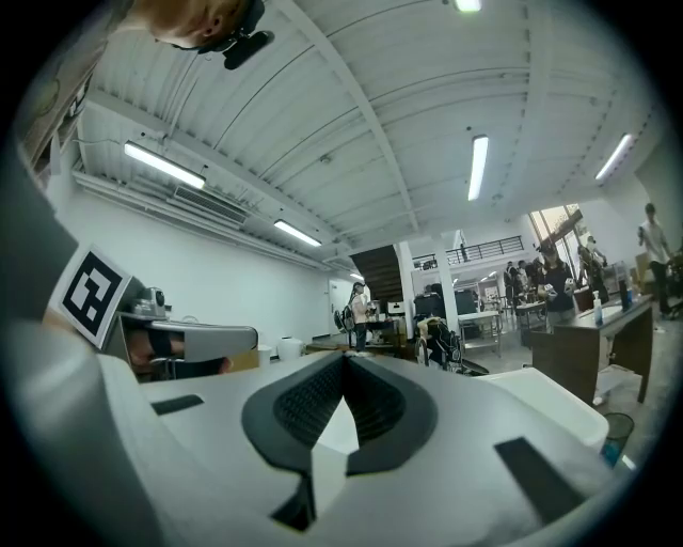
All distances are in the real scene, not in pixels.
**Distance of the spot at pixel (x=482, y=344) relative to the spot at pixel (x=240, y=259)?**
About 505cm

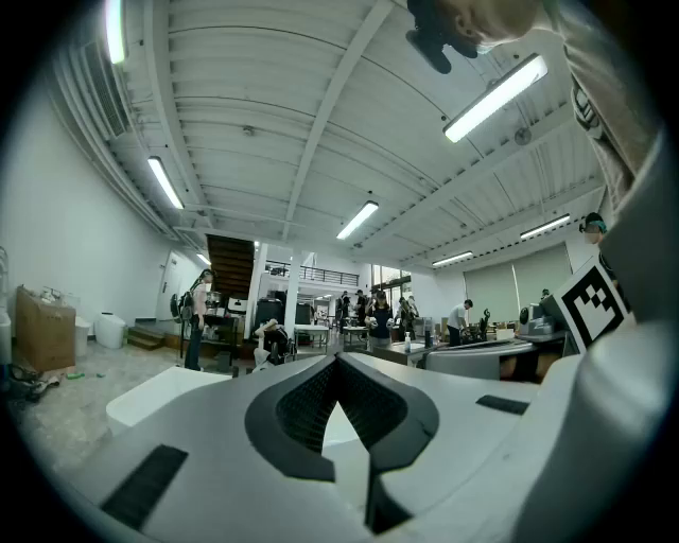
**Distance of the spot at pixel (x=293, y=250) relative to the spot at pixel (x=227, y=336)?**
About 242cm

